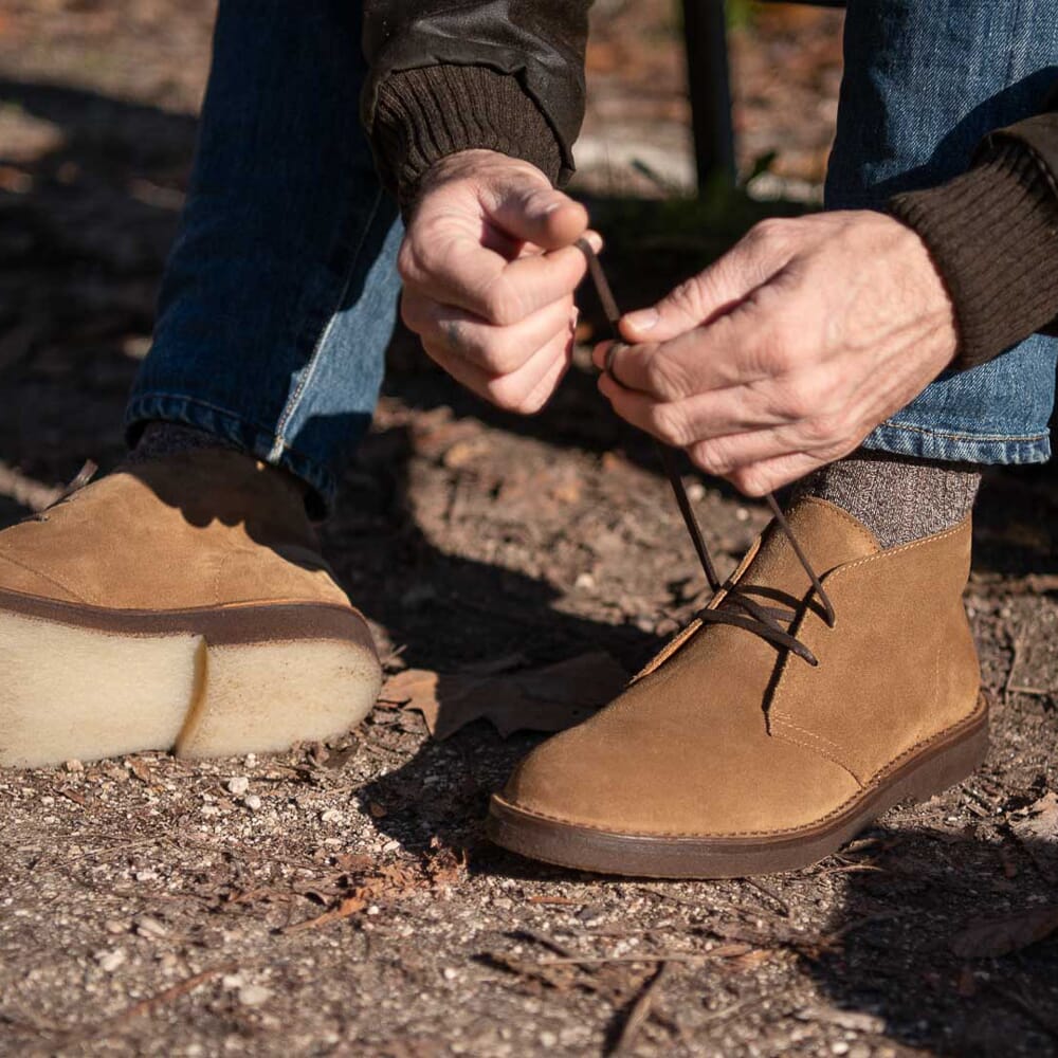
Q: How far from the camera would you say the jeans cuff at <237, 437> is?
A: The z-distance from the camera to the jeans cuff at <237, 437> is 128.1 centimeters.
